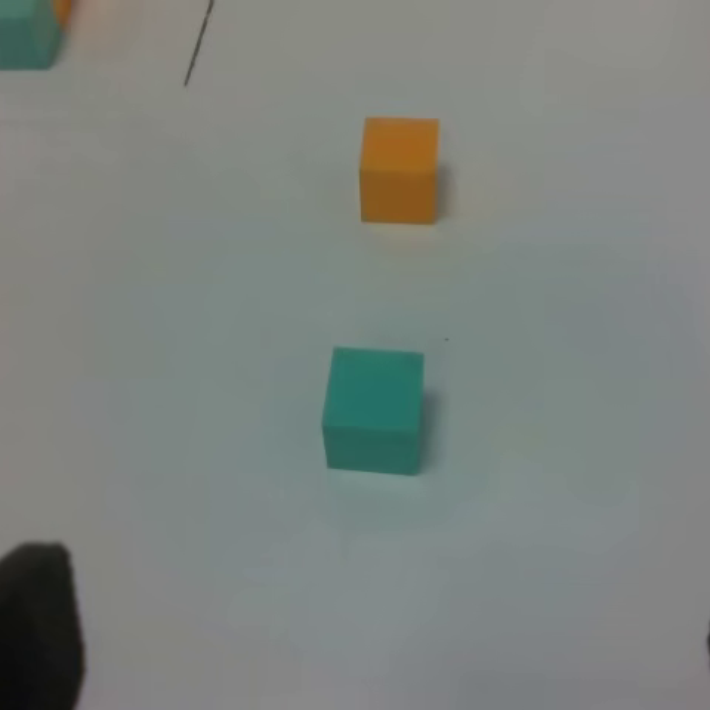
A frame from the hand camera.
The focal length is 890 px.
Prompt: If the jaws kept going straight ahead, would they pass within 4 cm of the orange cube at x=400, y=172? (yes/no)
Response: yes

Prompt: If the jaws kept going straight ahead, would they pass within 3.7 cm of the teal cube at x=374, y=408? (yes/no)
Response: no

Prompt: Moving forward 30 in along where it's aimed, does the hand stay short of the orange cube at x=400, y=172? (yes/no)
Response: no

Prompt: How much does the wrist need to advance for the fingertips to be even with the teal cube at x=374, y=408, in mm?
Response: 235 mm

